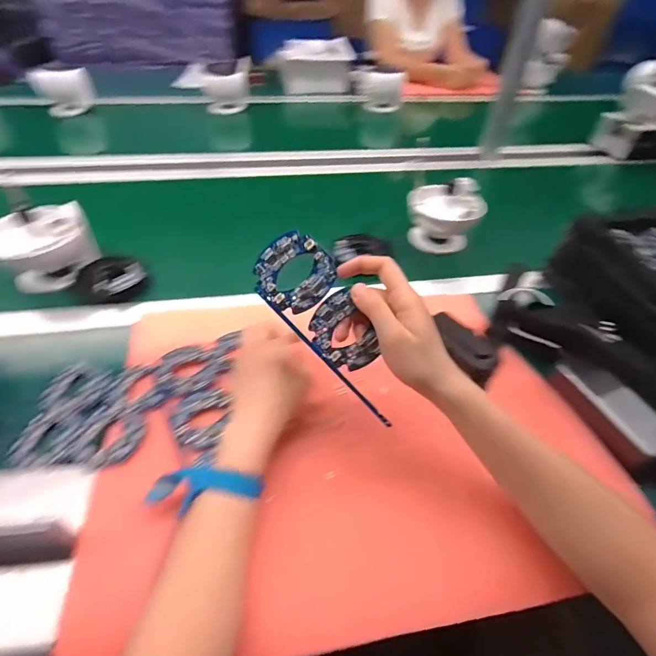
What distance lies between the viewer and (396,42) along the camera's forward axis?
134.7 centimetres

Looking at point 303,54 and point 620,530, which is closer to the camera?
point 620,530

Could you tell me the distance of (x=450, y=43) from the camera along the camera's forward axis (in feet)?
5.212

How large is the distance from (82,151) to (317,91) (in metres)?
0.774

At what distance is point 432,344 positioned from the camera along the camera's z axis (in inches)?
12.23

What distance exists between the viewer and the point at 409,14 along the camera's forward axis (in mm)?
1432

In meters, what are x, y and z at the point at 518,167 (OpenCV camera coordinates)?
(0.516, -0.436, 1.041)

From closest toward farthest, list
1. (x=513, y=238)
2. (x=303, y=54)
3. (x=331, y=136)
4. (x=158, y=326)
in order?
(x=158, y=326)
(x=513, y=238)
(x=303, y=54)
(x=331, y=136)

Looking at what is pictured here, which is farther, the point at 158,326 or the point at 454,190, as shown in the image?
the point at 454,190

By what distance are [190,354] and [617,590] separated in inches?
17.76

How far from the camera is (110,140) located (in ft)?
3.863

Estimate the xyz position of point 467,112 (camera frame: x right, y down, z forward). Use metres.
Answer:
(0.420, -0.645, 1.151)

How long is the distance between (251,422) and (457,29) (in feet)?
6.074

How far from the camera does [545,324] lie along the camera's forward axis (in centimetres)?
48.2

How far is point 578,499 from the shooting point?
295mm

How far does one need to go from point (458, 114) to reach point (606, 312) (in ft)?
2.966

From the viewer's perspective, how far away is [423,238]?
68.9cm

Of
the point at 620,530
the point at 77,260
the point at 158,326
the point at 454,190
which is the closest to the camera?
the point at 620,530

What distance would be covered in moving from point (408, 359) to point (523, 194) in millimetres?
987

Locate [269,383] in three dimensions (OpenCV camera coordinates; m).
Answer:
(-0.058, 0.055, 0.377)

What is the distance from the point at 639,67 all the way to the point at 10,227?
2054 mm

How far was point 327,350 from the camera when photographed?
33.8 centimetres

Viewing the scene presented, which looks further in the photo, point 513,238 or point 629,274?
point 513,238
